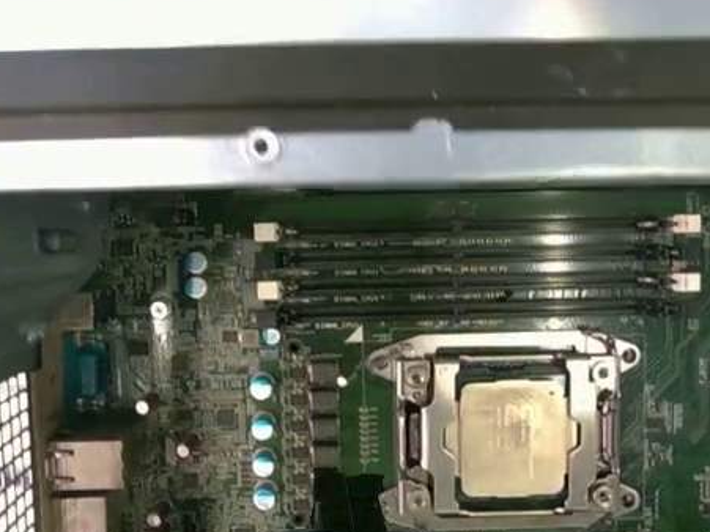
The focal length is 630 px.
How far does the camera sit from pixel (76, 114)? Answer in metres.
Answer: The camera is 0.080 metres from pixel (76, 114).
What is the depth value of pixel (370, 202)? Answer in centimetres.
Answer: Roughly 23.3 centimetres from the viewpoint.
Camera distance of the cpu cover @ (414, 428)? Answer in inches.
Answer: Approximately 9.2 inches.
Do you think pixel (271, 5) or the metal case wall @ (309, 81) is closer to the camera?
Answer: That's the metal case wall @ (309, 81).
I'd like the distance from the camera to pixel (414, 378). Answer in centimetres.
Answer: The camera is 23.2 centimetres from pixel (414, 378).
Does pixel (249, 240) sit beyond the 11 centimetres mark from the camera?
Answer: Yep.
